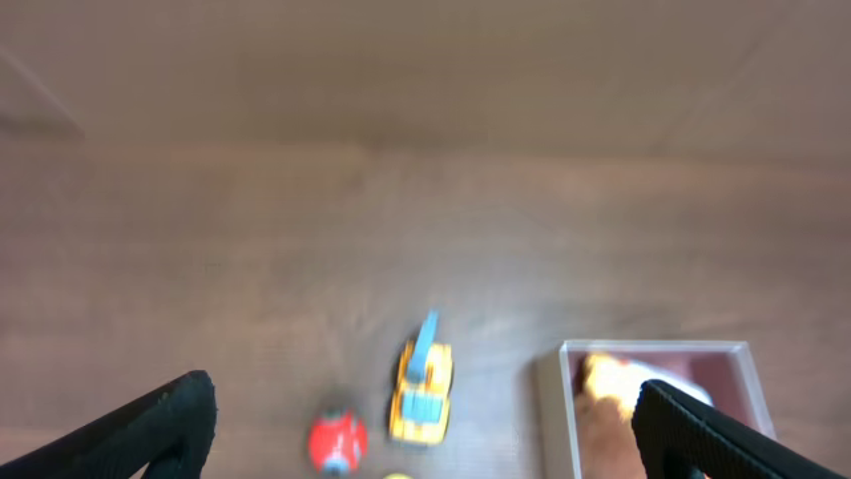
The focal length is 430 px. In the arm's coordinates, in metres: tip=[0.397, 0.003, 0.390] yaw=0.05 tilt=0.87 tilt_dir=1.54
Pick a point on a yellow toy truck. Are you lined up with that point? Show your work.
Yellow toy truck: pixel (423, 381)
Spot straight below the gripper: (392, 421)
Offset right in the picture ≈ 0.029 m
Offset up in the picture ≈ 0.037 m
Picture right, in the arm's axes = (cos(yaw), sin(yaw)) = (cos(0.05), sin(0.05)) = (0.999, 0.050)
Picture up, in the arm's axes = (-sin(yaw), cos(yaw)) = (-0.050, 0.999)
Move = offset right · picture right + offset up · picture up = 0.029 · (0.999, 0.050) + 0.037 · (-0.050, 0.999) = (0.027, 0.038) m
Target = tip + move = (0.397, 0.003) + (0.027, 0.038) = (0.424, 0.041) m
Distance to move = √(0.027² + 0.038²) = 0.047 m
Lined up (within 0.02 m)? 0.047 ≥ 0.02, so no
